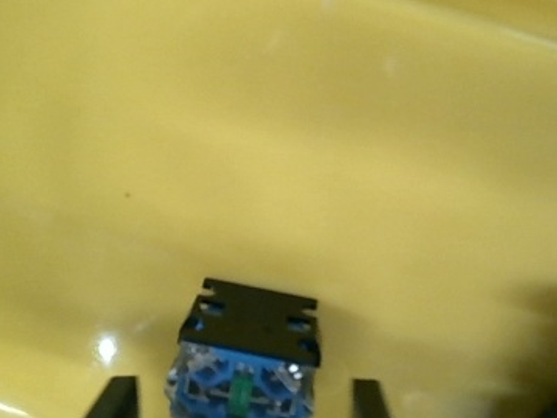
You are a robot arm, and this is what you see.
Between pixel [126, 227] and the yellow button seen at [240, 381], what's the distance, in meters?
0.052 m
Quick check: how far is pixel [131, 344] from the yellow tray seen at [98, 126], in meters?
0.070 m
Estimate the distance between the camera and the yellow tray seen at [98, 126]. [meters]
0.155 m
